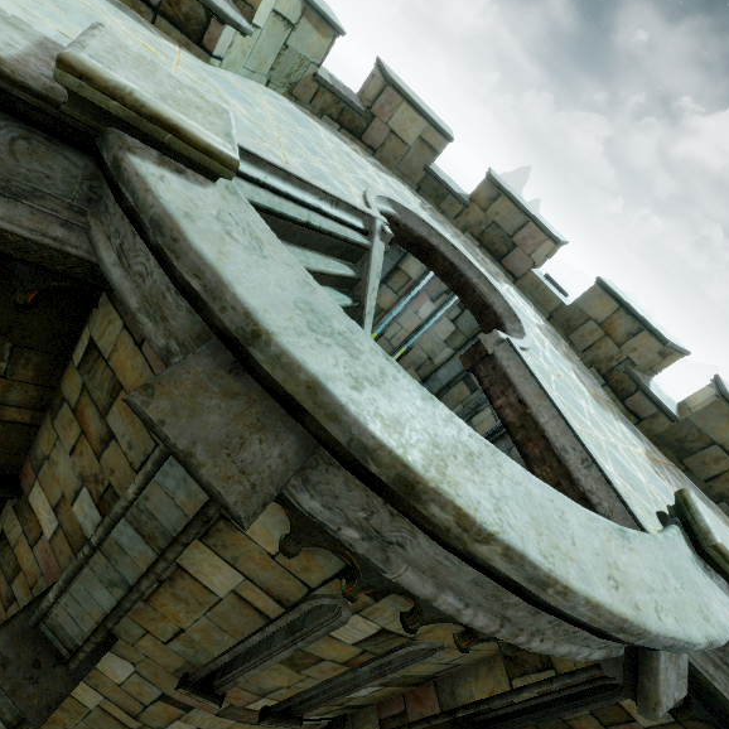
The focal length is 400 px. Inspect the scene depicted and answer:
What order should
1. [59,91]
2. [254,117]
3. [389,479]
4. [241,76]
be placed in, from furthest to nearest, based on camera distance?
[241,76] > [254,117] > [59,91] > [389,479]

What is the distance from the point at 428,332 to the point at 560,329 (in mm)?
3478

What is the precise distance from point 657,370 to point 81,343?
940 cm

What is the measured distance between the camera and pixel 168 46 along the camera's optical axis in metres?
4.58

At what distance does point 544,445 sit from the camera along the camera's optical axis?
15.1ft

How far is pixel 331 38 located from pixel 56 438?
7413 mm

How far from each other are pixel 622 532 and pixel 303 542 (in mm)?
2474

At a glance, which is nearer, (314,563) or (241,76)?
(314,563)

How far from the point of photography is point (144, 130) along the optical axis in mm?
2277

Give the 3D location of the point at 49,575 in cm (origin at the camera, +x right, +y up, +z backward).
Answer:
(-352, -236, -456)

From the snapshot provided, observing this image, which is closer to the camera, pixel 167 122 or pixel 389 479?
pixel 389 479

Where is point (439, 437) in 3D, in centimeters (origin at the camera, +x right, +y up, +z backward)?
(43, -42, -235)

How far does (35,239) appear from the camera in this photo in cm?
261

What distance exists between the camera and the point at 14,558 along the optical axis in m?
4.94

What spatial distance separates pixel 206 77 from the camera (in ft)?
15.5

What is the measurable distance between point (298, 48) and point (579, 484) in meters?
7.63

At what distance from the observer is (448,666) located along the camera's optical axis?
165 inches

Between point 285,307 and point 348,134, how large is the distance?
7999 millimetres

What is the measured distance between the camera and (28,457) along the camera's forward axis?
4.52 metres

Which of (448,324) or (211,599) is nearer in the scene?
(211,599)

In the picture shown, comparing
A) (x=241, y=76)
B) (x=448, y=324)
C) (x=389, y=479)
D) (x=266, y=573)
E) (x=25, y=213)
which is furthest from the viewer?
(x=448, y=324)

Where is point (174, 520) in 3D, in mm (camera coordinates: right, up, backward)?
(-1318, -1079, -2826)

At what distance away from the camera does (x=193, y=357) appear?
7.14 ft
